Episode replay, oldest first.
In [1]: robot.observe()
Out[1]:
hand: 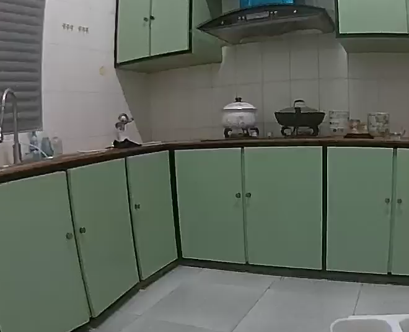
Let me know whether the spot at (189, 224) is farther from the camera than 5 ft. Yes
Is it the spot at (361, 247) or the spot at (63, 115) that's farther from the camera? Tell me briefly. I think the spot at (63, 115).
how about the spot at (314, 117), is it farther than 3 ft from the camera Yes
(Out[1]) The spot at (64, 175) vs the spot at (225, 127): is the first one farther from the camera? No
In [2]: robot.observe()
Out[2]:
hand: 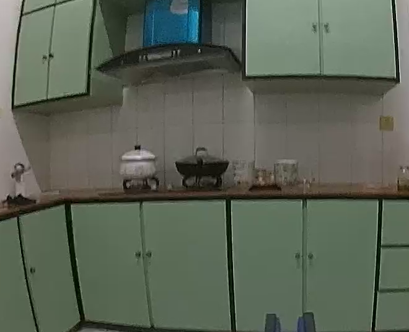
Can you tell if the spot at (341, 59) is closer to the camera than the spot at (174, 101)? Yes
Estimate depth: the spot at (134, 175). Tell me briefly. That's 7.2 ft.
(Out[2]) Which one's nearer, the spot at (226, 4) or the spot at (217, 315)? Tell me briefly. Closer: the spot at (217, 315)
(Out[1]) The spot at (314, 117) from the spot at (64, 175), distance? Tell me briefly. My estimate is 4.6 ft.
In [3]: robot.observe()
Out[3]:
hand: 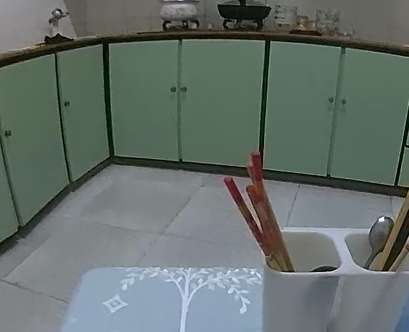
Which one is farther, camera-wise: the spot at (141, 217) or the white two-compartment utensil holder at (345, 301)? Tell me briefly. It's the spot at (141, 217).
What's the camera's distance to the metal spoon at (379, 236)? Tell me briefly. 1.2 ft, roughly.
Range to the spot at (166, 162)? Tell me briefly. The camera is 7.4 ft from the spot at (166, 162).
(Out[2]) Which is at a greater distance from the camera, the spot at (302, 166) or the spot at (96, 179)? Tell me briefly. The spot at (96, 179) is further away.
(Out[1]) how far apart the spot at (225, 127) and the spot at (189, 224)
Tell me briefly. About 2.1 ft, straight-line.
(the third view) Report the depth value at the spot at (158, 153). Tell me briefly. Around 7.4 ft.
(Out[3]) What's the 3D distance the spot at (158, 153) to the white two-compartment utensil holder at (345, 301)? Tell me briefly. The distance is about 6.5 ft.
